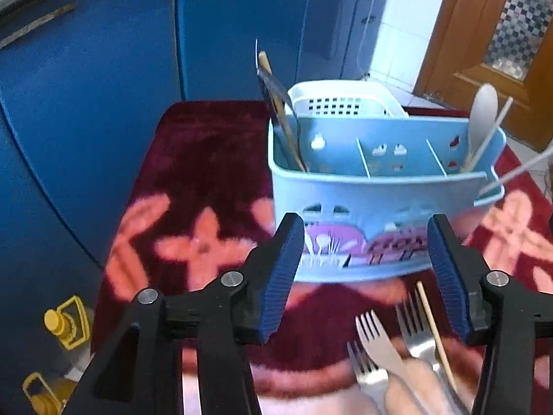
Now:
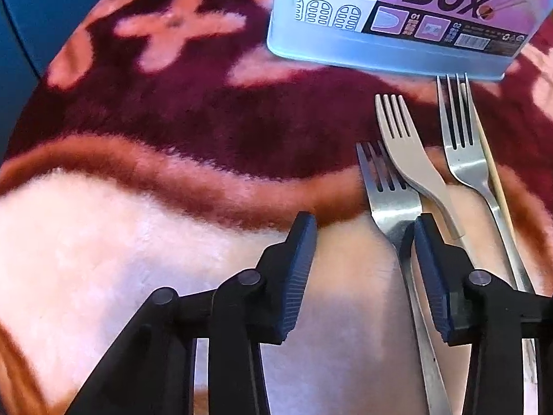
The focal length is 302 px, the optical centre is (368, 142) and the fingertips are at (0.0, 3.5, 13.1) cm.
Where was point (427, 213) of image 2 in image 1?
[393, 380]
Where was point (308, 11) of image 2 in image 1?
[304, 262]
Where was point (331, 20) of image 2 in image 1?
[320, 265]
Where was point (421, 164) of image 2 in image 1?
[387, 353]
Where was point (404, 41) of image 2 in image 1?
[373, 266]
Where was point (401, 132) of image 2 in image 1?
[373, 334]
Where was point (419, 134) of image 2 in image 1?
[386, 331]
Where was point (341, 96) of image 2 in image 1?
[334, 311]
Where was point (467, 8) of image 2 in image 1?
[414, 243]
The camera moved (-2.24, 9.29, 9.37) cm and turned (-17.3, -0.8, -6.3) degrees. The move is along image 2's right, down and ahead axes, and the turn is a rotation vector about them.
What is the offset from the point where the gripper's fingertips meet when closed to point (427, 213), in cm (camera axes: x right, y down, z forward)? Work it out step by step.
In image 1: (393, 380)
Lens distortion: noticeable, but triangulation still works here
Without the rotation = (393, 380) rotated by (17.3, 0.8, 6.3) degrees = (375, 259)
Shift in x = 375 − 427 = -52 px
Pixels from centre = 375 − 368 = 7 px
Depth = (focal length × move right − pixels from centre × move ahead) ÷ shift = (302 × (-2.24) − 7 × 9.37) ÷ (-52) = (-676.48 − 65.59) ÷ (-52) = -742.07 ÷ (-52) = 14.3 cm
Right of the camera ≈ 2.9 cm
Down from the camera ≈ 3.5 cm
Offset = (right, down, depth) − fingertips = (2.9, 3.5, 14.3) − (0.0, 3.5, 13.1) = (2.9, 0.0, 1.2) cm
Between the fingers? maybe
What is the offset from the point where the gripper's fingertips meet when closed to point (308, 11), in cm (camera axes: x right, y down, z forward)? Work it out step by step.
In image 1: (304, 262)
Lens distortion: too large to triangulate
Depth ≈ 15.6 cm
Right of the camera ≈ -3.4 cm
Down from the camera ≈ -7.3 cm
Offset = (right, down, depth) − fingertips = (-3.4, -7.3, 15.6) − (0.0, 3.5, 13.1) = (-3.4, -10.8, 2.5) cm
Between the fingers? no
